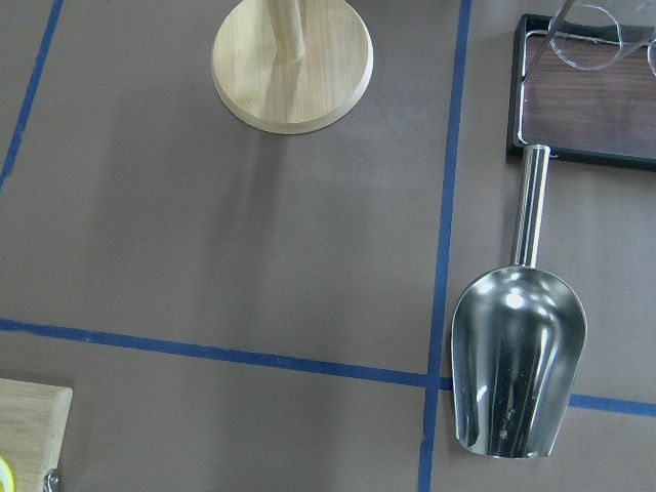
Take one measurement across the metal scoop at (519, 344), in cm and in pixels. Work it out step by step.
Physical size ≈ 18.6 cm
Edge pixels: (519, 207), (519, 457)
Size in pixels = 457 − 207 = 250 px
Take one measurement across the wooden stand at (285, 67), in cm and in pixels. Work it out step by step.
Physical size ≈ 14.8 cm
Edge pixels: (212, 67), (372, 67)
Size in pixels = 372 − 212 = 160 px
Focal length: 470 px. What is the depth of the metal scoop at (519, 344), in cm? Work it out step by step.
Distance from the camera = focal length × physical size / size in pixels = 470 × 18.6 / 250 = 35.0 cm
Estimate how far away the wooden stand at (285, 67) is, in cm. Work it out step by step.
Distance from the camera = focal length × physical size / size in pixels = 470 × 14.8 / 160 = 43.5 cm
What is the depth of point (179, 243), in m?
0.414
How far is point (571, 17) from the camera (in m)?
0.434
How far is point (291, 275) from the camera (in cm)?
40.5
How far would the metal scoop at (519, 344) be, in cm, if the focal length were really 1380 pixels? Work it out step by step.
Distance from the camera = focal length × physical size / size in pixels = 1380 × 18.6 / 250 = 102.7 cm
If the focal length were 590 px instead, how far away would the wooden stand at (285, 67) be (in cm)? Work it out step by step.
Distance from the camera = focal length × physical size / size in pixels = 590 × 14.8 / 160 = 54.6 cm
